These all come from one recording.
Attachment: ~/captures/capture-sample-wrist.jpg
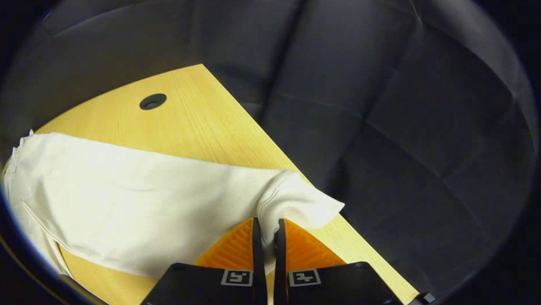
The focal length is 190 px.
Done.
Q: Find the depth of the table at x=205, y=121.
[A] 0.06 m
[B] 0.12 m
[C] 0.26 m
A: [C]
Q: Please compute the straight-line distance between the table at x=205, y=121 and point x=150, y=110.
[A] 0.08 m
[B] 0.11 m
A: [B]
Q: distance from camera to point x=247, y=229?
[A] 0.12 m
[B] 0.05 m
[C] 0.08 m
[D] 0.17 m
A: [A]
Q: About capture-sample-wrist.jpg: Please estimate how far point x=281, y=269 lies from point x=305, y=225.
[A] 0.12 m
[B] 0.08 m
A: [B]
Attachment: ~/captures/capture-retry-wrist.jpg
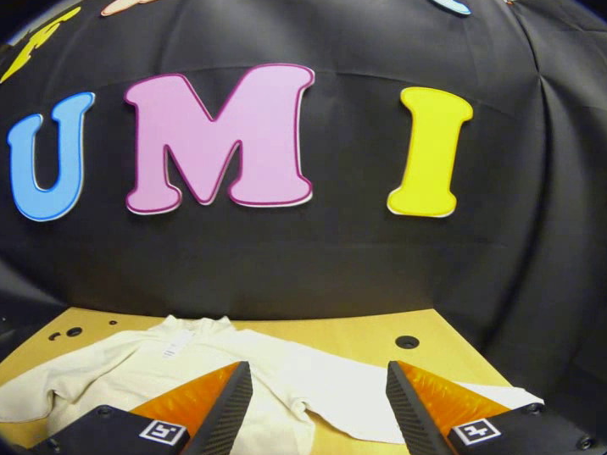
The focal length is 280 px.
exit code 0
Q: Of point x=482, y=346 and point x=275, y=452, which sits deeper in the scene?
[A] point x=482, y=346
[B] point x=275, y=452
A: [A]
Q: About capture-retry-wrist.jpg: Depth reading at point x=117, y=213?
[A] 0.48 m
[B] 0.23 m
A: [A]
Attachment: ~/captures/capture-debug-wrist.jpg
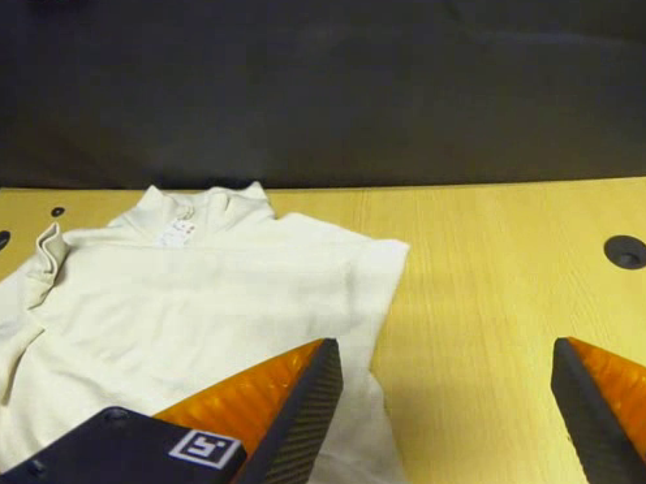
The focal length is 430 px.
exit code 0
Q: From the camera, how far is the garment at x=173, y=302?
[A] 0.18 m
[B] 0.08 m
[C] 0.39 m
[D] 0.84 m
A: [C]
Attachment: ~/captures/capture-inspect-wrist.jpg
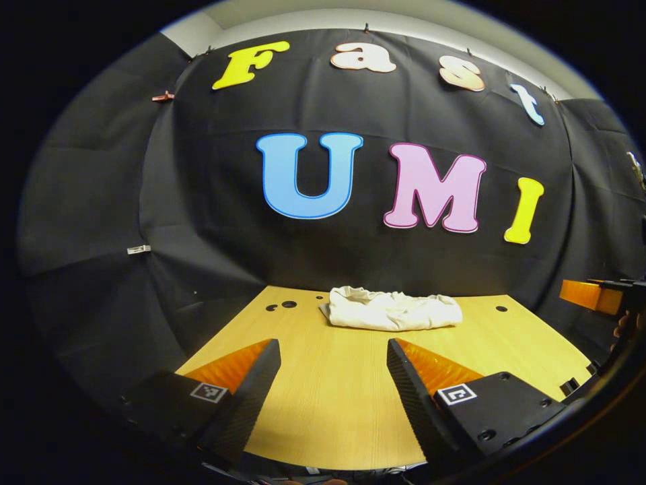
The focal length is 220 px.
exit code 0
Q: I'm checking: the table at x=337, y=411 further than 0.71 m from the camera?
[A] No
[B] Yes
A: [A]
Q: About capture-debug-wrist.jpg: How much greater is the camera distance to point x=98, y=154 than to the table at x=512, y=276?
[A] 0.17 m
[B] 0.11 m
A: [B]
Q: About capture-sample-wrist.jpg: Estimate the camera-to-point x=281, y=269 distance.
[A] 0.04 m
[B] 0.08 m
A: [B]
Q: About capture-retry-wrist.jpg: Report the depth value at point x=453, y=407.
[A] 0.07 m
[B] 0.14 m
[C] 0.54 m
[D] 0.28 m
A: [A]
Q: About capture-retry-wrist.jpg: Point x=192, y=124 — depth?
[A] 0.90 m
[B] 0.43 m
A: [B]
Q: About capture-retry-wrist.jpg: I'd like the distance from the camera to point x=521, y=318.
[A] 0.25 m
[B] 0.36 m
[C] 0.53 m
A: [C]
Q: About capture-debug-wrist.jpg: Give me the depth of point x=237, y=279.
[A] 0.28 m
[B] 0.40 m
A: [B]
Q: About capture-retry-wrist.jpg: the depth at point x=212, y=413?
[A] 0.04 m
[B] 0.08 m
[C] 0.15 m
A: [B]
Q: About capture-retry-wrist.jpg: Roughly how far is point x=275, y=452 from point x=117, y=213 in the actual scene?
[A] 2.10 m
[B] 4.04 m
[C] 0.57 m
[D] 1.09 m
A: [C]
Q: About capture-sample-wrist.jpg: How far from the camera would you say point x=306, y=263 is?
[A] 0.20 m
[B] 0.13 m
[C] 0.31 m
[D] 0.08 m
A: [D]
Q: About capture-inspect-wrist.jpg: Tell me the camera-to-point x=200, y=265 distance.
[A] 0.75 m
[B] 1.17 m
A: [A]
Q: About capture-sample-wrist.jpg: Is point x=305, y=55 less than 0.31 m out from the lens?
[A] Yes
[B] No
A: [B]
